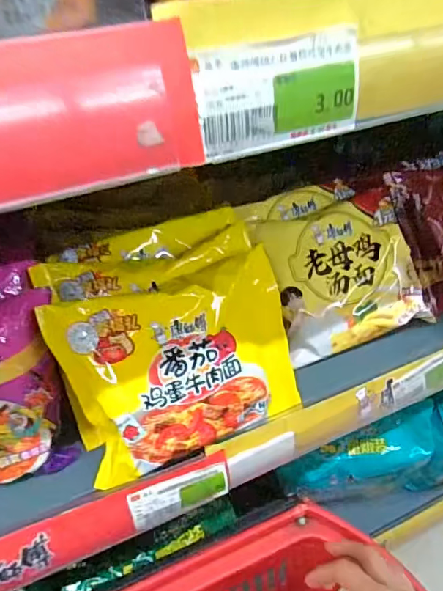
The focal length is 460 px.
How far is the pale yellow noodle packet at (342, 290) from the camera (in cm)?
44.7
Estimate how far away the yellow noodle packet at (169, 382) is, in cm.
36.3
